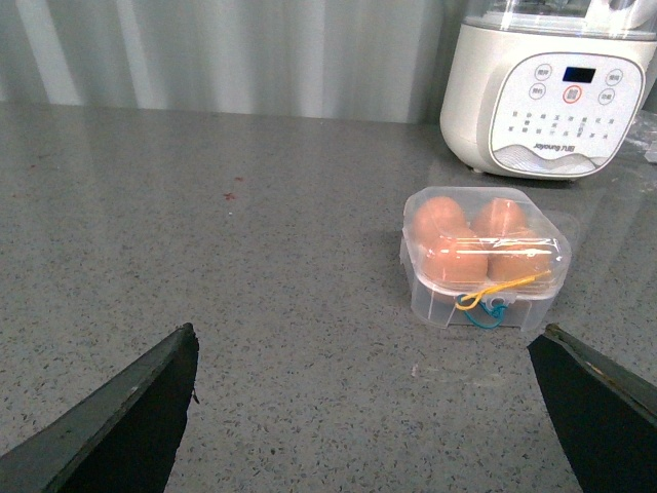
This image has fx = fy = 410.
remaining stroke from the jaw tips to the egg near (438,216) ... 189 millimeters.
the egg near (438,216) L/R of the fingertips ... Right.
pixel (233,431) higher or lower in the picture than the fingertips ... Lower.
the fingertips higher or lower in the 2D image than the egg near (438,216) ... Lower.
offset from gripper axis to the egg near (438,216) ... Right by 71 millimeters; down by 54 millimeters.
